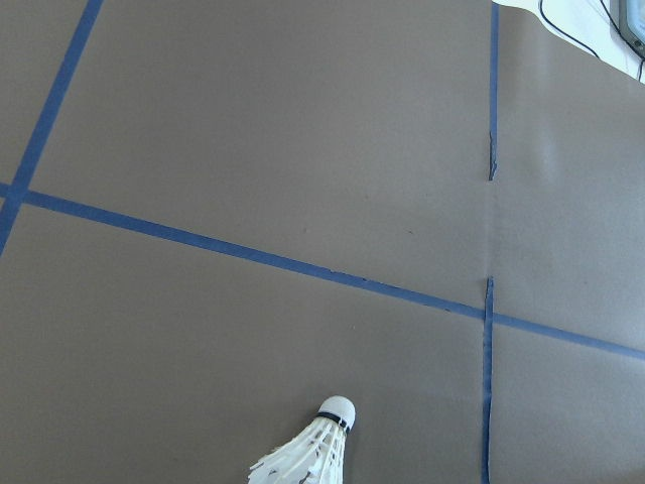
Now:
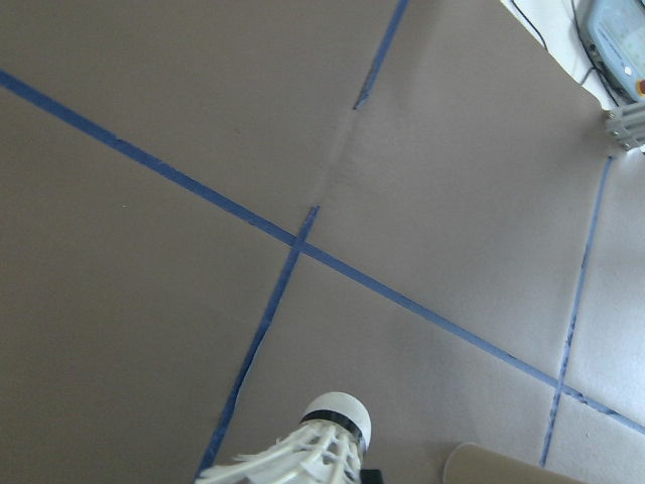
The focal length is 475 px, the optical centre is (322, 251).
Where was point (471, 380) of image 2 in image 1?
out of view
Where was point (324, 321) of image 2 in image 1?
[531, 377]
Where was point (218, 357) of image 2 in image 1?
[462, 438]
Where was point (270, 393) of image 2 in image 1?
[512, 457]
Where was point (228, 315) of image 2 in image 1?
[457, 398]
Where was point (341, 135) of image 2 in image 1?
[488, 209]
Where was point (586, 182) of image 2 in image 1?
out of view
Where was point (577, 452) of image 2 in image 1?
out of view
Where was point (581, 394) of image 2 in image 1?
out of view
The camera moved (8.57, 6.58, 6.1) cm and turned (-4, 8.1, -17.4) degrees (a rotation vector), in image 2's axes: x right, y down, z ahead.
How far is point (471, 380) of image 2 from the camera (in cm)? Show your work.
In image 1: out of view, so can't triangulate
Depth by eye ≈ 47.0 cm
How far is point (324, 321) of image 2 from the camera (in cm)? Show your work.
In image 1: (531, 377)
Lens distortion: small
With the camera's turn undone = (531, 377) rotated by (4, -8.1, 17.4) degrees = (414, 381)
Parallax in x = 414 - 324 = 90 px
Pixels from centre = 414 - 322 = 92 px
Depth = (focal length · move right - pixels from centre · move ahead) / parallax = (475 · 8.57 - 92 · 6.1) / 90 = (4070.75 - 561.2) / 90 = 3509.55 / 90 = 39.0 cm
